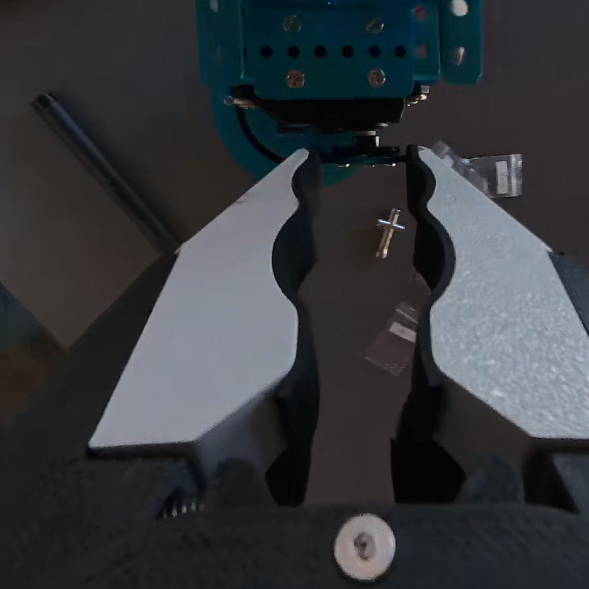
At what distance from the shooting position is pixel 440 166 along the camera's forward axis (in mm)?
113

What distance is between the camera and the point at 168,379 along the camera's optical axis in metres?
0.079

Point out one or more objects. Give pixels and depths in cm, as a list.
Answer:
- bracket [331,34]: 11.9 cm
- black servo [337,113]: 13.2 cm
- dark table [30,47]: 37.9 cm
- black rod [96,165]: 39.7 cm

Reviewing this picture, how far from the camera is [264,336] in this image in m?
0.082

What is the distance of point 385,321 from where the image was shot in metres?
0.472

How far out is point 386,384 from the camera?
0.493m

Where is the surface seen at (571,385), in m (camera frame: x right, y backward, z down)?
(0.039, -0.069, 0.012)

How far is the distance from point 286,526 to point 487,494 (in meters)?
0.023

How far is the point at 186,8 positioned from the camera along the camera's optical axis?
1.230ft

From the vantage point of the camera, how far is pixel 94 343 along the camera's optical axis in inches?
3.37

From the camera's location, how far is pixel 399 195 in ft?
1.429

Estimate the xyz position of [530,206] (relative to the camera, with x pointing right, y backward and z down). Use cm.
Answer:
(22.8, -44.7, -8.5)
